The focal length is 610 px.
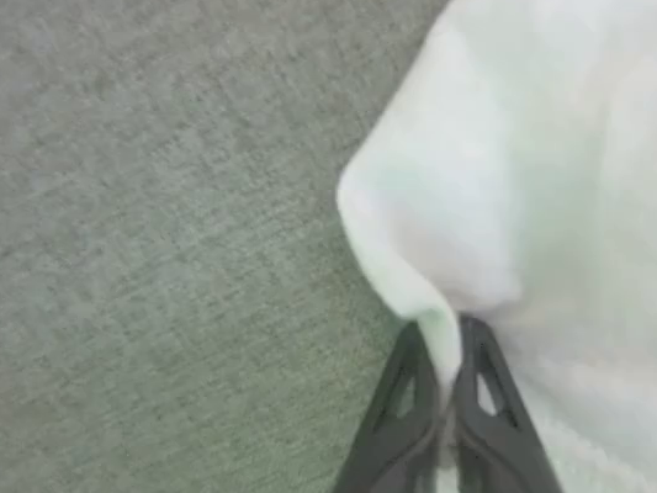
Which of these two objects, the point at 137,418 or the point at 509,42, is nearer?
the point at 509,42

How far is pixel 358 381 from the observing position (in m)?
0.10

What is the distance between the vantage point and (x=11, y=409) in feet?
0.38

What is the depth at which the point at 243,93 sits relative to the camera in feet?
0.32

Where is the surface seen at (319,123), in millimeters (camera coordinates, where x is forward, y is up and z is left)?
(95, 19, 1)

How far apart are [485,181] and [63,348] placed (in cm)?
7.8

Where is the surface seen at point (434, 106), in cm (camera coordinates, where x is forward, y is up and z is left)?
(9.0, 2.1, -1.6)

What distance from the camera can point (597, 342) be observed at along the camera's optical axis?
94 mm

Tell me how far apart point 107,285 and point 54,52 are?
0.04 meters

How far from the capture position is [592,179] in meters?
0.09

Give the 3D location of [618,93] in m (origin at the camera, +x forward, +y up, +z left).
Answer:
(0.086, 0.023, -0.043)

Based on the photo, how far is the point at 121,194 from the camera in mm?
104

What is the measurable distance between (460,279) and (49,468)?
8.5cm

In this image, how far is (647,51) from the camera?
0.09 meters

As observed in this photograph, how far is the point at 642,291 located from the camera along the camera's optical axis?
0.291 feet

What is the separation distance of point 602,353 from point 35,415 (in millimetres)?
102

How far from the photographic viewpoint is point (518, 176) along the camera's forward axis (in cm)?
9.1

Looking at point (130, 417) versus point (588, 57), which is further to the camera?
point (130, 417)

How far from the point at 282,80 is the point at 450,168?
2.8cm

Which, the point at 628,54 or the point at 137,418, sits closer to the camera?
the point at 628,54
